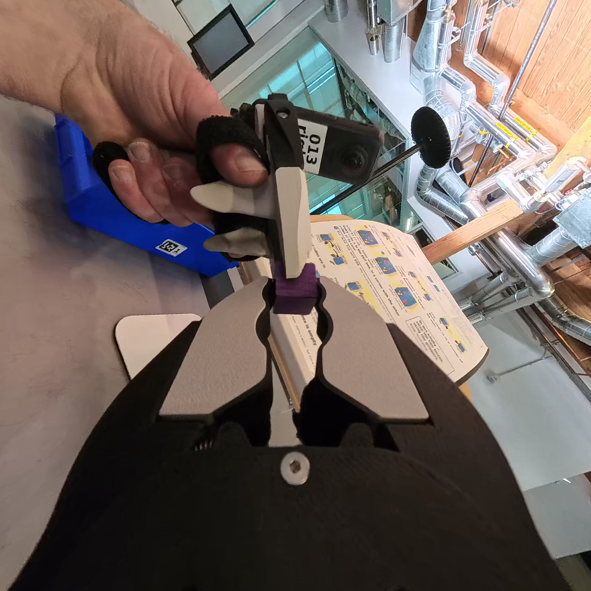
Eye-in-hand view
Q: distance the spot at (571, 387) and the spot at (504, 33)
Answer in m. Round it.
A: 4.3 meters
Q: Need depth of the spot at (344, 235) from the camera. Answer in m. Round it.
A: 0.4 meters
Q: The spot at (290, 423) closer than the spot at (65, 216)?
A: no
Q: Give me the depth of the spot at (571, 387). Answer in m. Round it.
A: 3.4 meters
